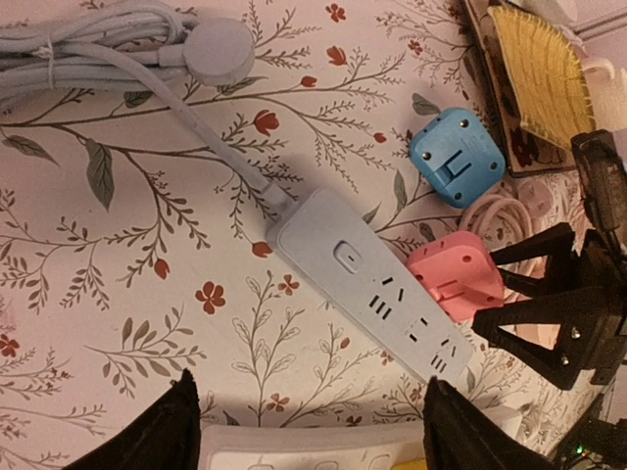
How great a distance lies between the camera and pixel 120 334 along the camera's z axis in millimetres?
154

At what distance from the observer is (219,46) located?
0.15 m

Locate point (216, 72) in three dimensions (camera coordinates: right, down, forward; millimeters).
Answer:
(-46, -77, 147)

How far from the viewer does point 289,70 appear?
0.20m

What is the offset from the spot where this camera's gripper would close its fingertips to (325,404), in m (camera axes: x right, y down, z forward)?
(0.010, 0.064, 0.108)

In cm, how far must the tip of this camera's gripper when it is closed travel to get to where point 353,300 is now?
8.9

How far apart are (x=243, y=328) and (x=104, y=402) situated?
0.314ft

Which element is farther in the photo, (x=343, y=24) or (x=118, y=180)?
(x=343, y=24)

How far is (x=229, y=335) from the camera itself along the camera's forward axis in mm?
178

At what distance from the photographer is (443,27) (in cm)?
25.5

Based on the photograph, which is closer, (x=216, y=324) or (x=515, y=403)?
(x=216, y=324)

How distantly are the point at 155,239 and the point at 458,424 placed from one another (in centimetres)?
15.9

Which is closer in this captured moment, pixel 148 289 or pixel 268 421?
pixel 148 289

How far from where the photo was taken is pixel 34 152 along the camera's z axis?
13.5 centimetres

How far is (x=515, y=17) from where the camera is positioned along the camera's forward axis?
246 millimetres

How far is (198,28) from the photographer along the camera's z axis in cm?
14.5

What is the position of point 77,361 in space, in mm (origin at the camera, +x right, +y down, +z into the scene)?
(-128, 72, 143)

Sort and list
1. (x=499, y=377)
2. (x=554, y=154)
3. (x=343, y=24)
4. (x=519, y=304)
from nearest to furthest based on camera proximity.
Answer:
(x=519, y=304) < (x=343, y=24) < (x=499, y=377) < (x=554, y=154)

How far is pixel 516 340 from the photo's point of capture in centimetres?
17.0

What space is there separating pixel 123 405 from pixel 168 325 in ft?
0.19

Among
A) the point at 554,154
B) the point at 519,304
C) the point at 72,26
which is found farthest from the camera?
the point at 554,154

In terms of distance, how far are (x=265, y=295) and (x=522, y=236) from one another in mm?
248

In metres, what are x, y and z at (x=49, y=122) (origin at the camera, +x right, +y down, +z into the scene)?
(-0.144, -0.059, 0.138)

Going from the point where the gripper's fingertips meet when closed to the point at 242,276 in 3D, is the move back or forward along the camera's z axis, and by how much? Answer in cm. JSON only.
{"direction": "forward", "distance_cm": 8.9}

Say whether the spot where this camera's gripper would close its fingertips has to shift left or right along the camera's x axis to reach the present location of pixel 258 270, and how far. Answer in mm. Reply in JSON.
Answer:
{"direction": "left", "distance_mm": 30}

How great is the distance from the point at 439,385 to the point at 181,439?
76 millimetres

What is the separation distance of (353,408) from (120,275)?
17.3 centimetres
